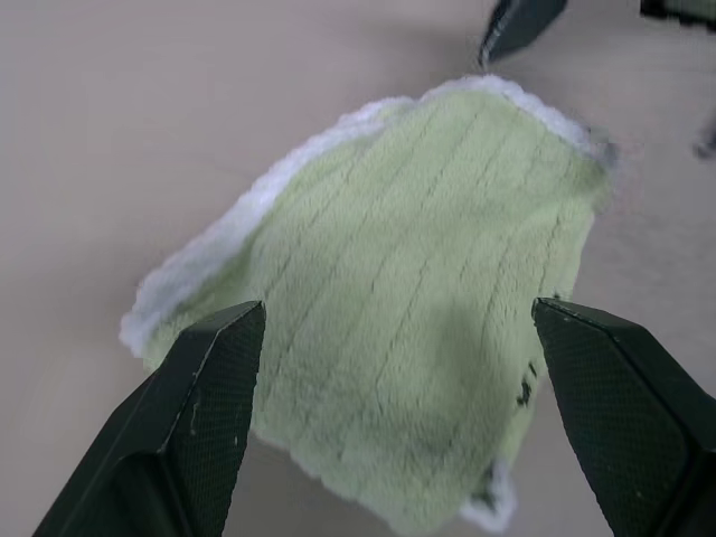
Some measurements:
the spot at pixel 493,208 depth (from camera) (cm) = 16
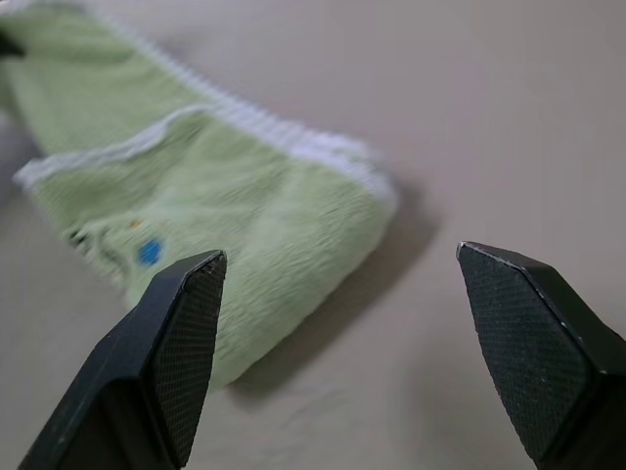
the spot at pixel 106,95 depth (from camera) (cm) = 26
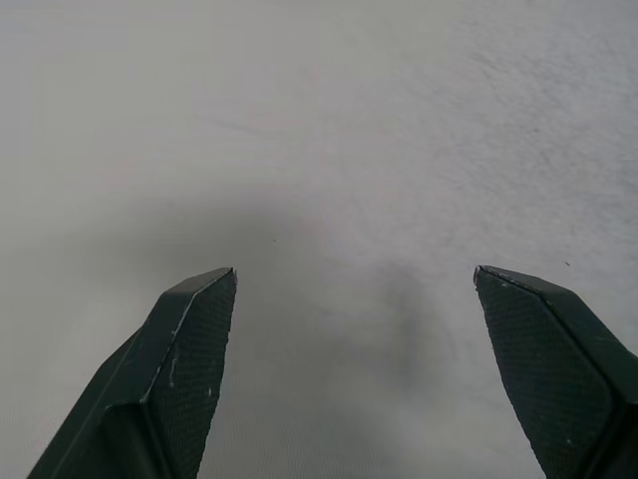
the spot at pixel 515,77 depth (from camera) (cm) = 21
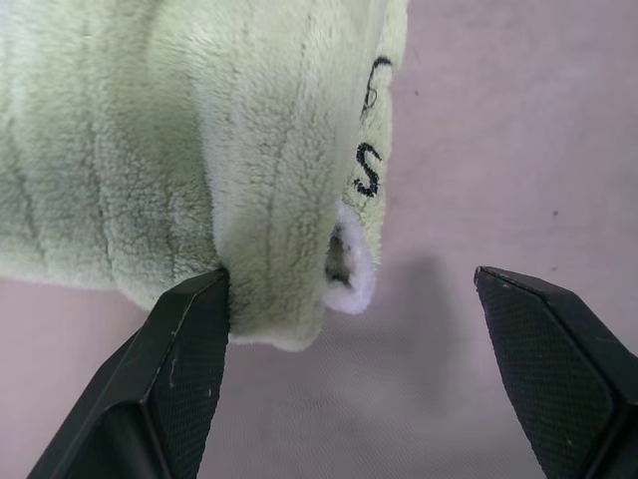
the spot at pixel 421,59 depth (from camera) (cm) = 17
